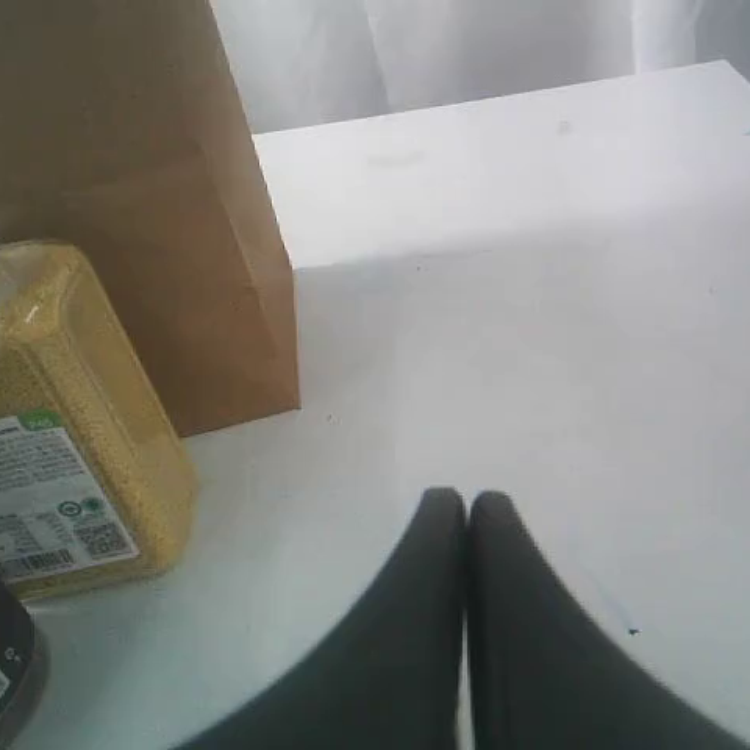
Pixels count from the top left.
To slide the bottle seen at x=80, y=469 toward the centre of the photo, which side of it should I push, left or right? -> left
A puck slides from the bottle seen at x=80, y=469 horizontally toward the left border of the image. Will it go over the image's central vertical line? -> no
